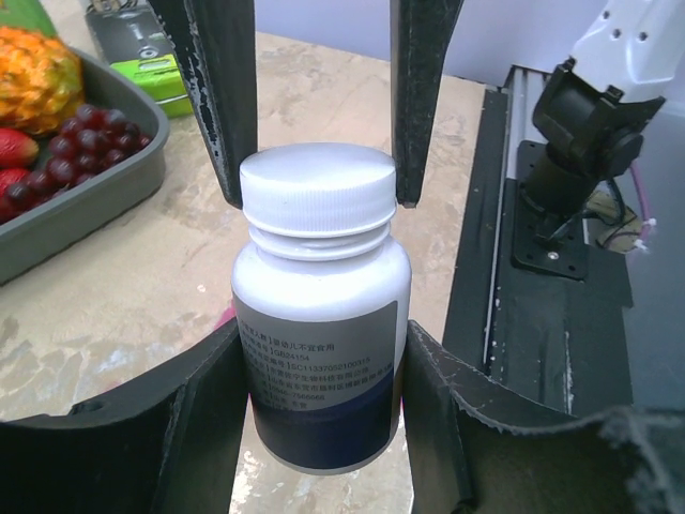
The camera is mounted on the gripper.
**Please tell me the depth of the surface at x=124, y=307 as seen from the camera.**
34.2 cm

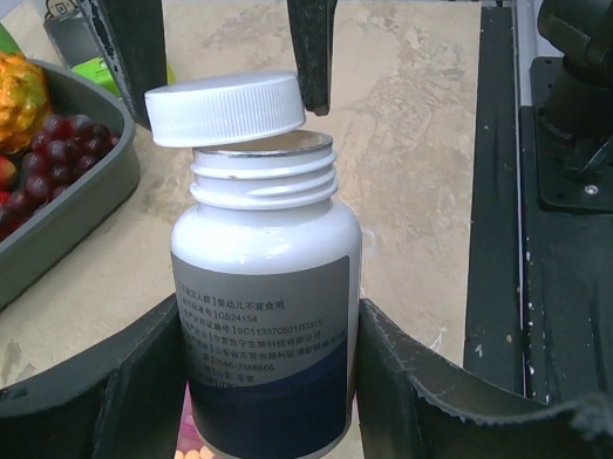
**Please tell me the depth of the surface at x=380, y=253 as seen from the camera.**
36.5 cm

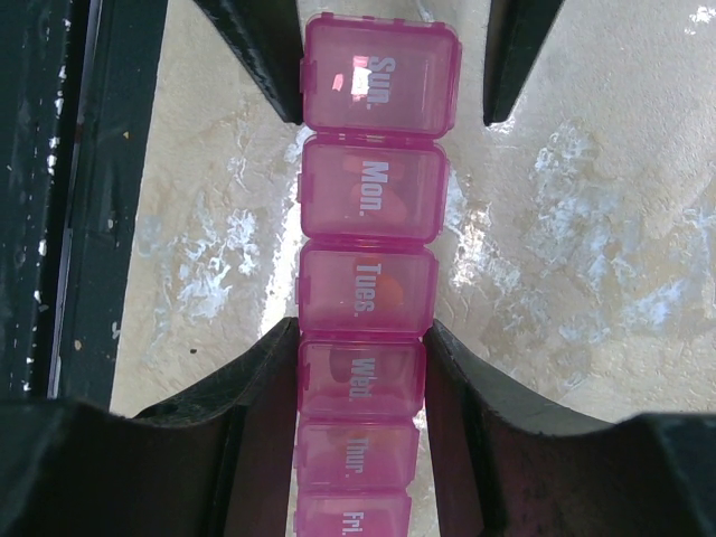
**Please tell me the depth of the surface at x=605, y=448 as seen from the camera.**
4.1 cm

